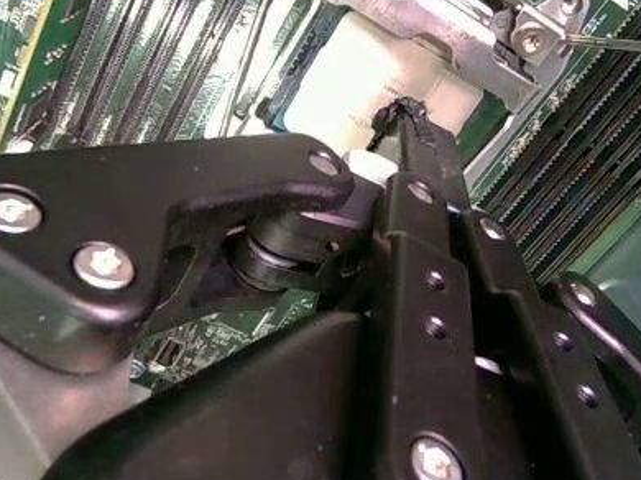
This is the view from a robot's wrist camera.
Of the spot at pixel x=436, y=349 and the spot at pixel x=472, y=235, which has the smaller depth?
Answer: I'd say the spot at pixel x=436, y=349.
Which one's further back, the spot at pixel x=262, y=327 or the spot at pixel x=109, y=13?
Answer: The spot at pixel x=262, y=327 sits farther back.
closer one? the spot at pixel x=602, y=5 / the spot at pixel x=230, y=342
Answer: It looks like the spot at pixel x=602, y=5 is nearer.
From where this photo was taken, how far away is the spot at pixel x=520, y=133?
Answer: Maybe 181 millimeters.
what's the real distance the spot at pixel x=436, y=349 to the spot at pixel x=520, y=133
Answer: Close to 116 millimeters.
